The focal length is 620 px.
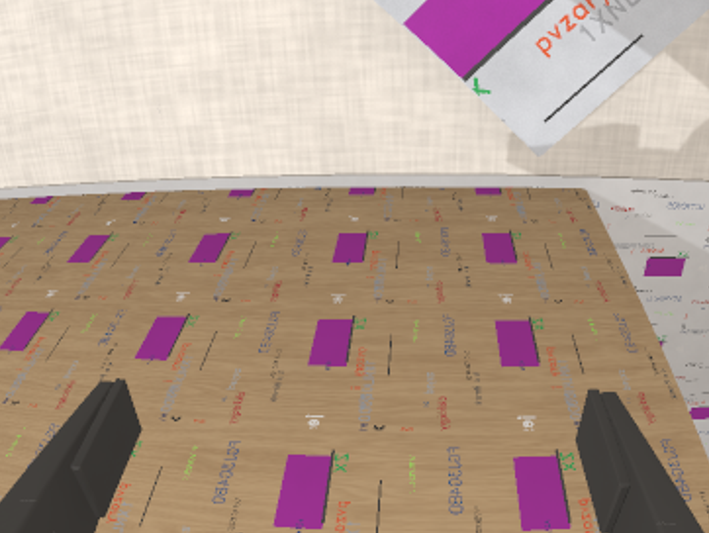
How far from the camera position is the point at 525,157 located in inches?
11.96

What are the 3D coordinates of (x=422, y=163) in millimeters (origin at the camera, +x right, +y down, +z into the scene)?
(34, -52, 312)

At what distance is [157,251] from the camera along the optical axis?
0.965m

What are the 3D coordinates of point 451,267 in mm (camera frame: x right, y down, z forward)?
(138, 1, 875)

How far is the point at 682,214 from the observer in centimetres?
107.3

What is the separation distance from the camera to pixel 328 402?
664mm

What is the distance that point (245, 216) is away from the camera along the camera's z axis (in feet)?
3.436

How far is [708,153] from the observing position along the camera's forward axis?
289 millimetres

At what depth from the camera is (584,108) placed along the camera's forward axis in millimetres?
255

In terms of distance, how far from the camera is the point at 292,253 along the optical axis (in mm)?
934

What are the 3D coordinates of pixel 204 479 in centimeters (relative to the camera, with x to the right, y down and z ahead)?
(-15.1, 20.9, 58.0)

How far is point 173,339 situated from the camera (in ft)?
2.532
